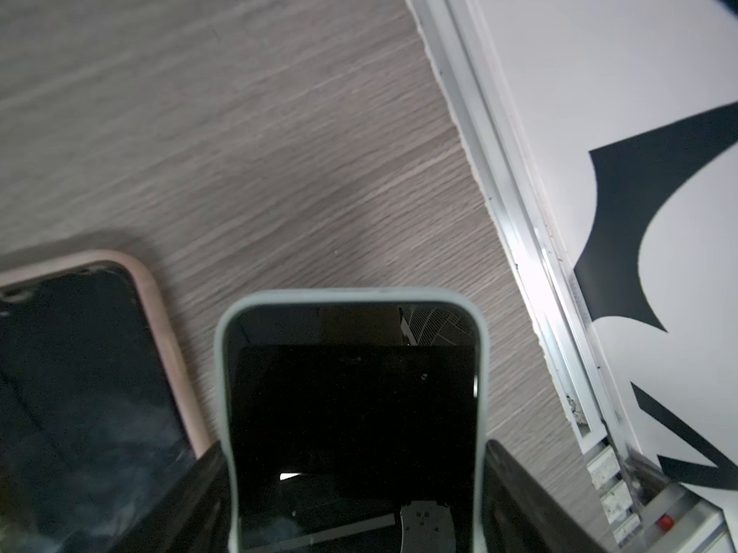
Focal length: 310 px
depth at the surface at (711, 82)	0.135 m.
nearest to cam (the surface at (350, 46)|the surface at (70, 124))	The surface at (70, 124).
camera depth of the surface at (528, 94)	0.189 m.
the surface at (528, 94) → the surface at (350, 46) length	0.116 m.
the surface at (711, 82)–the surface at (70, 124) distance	0.265 m.
